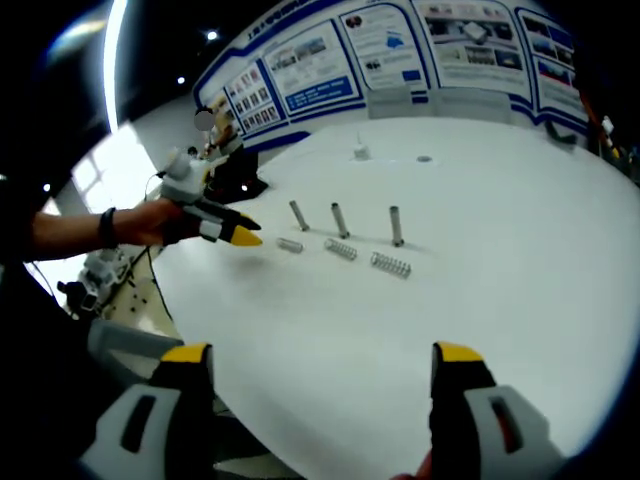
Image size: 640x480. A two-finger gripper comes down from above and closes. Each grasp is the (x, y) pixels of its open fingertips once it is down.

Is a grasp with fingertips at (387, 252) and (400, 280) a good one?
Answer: No

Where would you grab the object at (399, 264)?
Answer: [[395, 280], [412, 261]]

